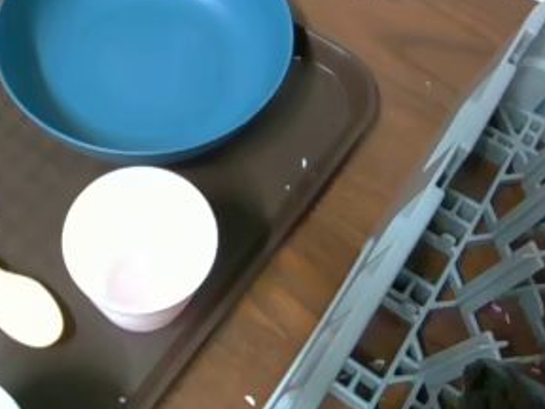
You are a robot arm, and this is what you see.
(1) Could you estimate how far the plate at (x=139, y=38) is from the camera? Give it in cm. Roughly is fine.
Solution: 45cm
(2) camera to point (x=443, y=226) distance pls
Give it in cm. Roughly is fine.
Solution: 41cm
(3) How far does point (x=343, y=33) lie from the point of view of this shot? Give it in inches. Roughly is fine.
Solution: 19in
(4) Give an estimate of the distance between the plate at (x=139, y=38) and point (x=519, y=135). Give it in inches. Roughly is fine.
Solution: 11in
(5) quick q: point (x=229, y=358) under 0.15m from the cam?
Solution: no
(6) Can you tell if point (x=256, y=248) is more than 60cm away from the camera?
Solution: no
